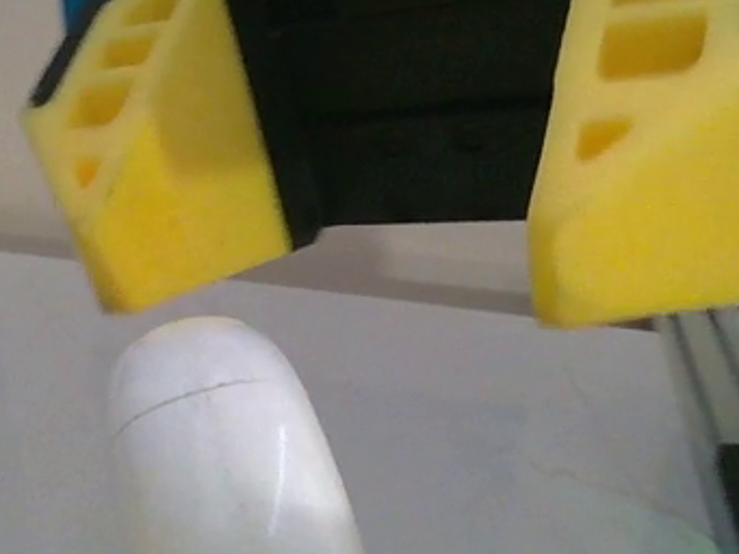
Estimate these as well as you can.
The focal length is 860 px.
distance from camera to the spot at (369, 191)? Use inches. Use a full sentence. In this image, the depth of the spot at (369, 191) is roughly 7.1 inches.
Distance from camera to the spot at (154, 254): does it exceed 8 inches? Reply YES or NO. NO
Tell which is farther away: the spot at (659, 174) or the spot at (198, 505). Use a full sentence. Of the two, the spot at (659, 174) and the spot at (198, 505), the farther is the spot at (659, 174).
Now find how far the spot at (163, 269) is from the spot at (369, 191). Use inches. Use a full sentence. From the spot at (369, 191) to the spot at (163, 269) it is 2.5 inches.
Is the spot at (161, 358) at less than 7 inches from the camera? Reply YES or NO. YES
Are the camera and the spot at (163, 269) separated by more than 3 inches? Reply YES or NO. YES
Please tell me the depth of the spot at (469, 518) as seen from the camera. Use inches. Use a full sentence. Seen from the camera, the spot at (469, 518) lies at a depth of 17.7 inches.
